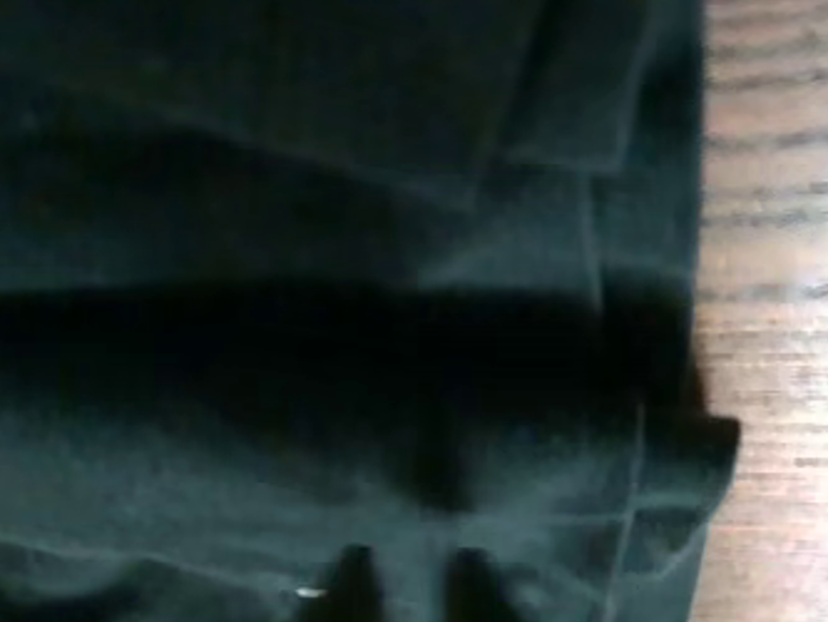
1. I want to point straight at the black garment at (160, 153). In my camera view, up or down? Use a full sentence.
Aiming the end effector at the black garment requires, in the camera image, a move up.
2. How far to the side of the end effector does the black garment lie? Use a full sentence.
The sideways correction needed to align the end effector with the black garment is 30mm left.
3. From this vantage point, how far off is the black garment? Use a full sentence.
The distance from the camera to the black garment comes out to 96mm.
